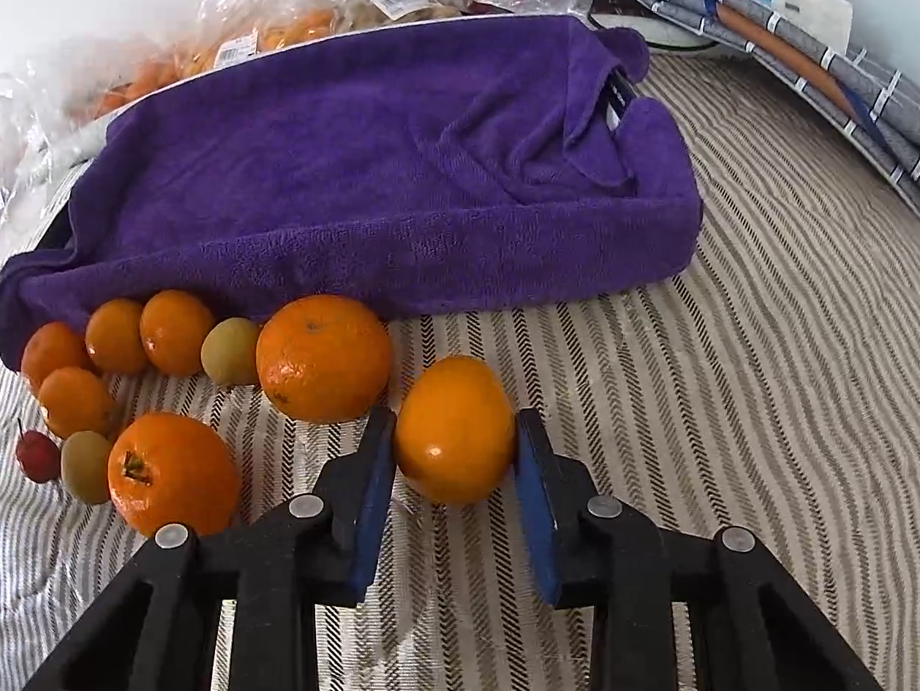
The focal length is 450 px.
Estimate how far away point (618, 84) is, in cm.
19.2
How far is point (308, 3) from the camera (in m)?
0.330
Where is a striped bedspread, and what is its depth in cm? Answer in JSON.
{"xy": [774, 364], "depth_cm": 12.8}
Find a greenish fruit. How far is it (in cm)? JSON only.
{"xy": [230, 351], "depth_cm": 13.9}
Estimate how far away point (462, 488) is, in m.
0.094
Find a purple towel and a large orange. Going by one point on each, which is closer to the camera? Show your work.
Purple towel: at (372, 173), depth ~ 20.7 cm
Large orange: at (322, 358), depth ~ 12.2 cm
Compare the depths: 12.2 < 20.7
Closer: large orange
